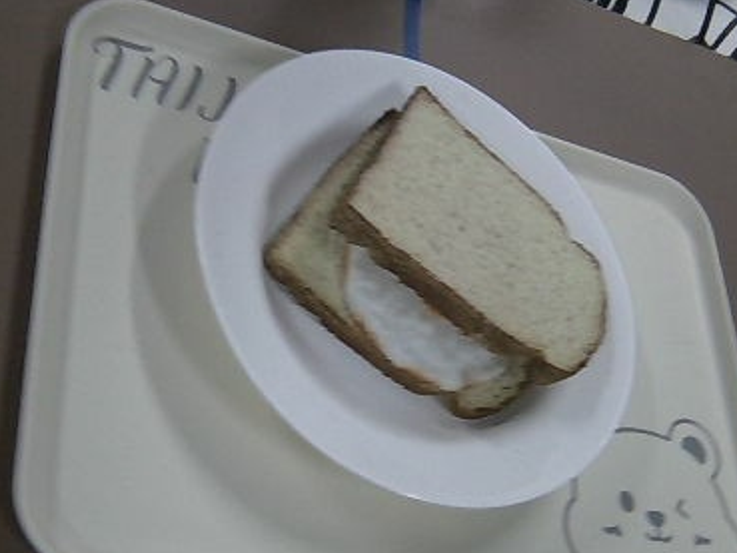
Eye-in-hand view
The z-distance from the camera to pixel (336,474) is 0.39 metres.
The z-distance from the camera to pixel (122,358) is 0.37 metres.
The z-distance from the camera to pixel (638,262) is 0.54 metres.
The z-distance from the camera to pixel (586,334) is 0.44 metres.
